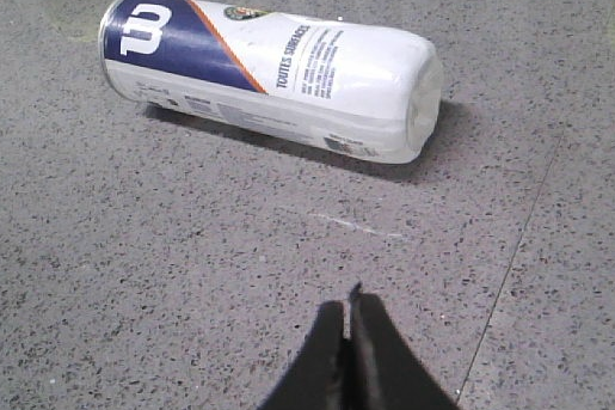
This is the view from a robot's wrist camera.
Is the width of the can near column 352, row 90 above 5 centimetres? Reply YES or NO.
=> YES
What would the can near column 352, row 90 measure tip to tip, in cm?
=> About 21.4 centimetres.
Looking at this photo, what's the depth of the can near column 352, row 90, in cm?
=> It's 30.2 centimetres away.
